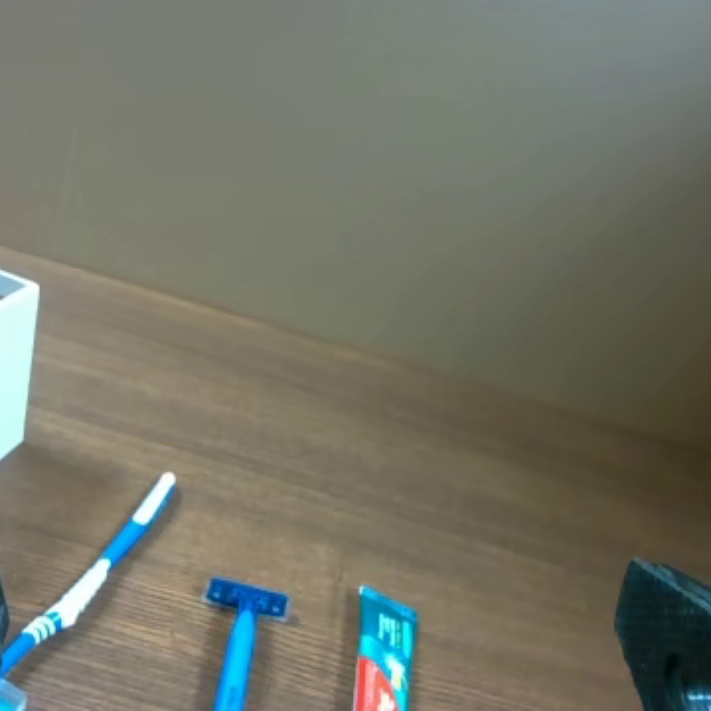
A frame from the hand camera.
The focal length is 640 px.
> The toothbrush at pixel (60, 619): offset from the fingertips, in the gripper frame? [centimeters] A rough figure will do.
Left: 11 cm; down: 14 cm; forward: 13 cm.
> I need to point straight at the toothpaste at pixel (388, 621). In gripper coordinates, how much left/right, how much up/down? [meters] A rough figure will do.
Right: 0.03 m; down: 0.19 m.
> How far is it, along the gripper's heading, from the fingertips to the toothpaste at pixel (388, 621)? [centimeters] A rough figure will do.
Approximately 17 cm.
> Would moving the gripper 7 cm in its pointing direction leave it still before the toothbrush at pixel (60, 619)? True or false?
True.
